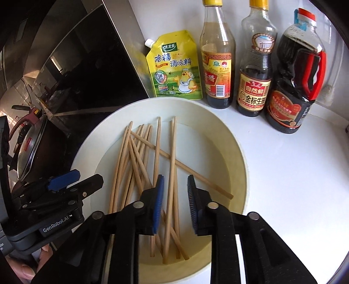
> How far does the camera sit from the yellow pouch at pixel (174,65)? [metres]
0.27 m
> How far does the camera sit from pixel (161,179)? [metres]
0.12 m
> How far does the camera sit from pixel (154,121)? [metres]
0.27 m
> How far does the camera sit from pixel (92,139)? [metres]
0.23 m
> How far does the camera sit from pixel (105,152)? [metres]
0.27 m
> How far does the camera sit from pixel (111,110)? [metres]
0.39 m
